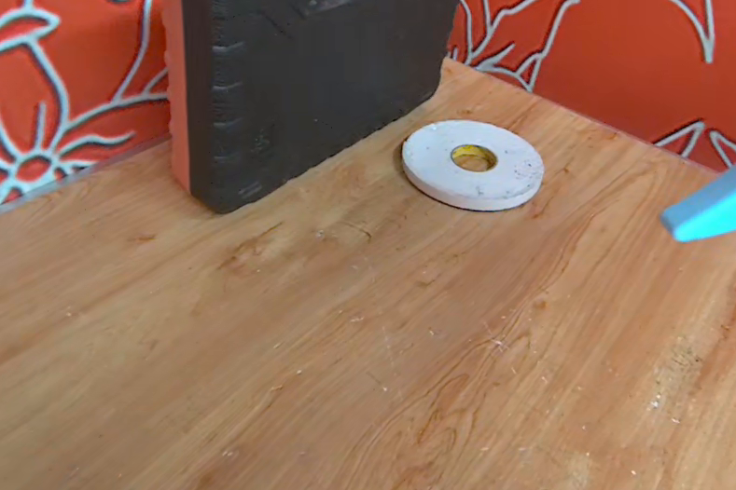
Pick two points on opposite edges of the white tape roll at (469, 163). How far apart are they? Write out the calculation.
Actual size ≈ 12.2 cm
Edges: (402, 151), (542, 179)
Size in the image = √((542 − 402)² + (179 − 151)²) = 143 px
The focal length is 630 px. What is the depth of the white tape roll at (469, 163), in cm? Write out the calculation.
Depth = focal length × actual size ÷ size in the image = 630 × 12.2 ÷ 143 = 53.7 cm
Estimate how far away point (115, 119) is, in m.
0.53
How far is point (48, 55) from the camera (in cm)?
46.2
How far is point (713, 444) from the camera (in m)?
0.36
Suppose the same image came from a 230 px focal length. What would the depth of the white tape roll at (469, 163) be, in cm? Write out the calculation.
Depth = focal length × actual size ÷ size in the image = 230 × 12.2 ÷ 143 = 19.6 cm
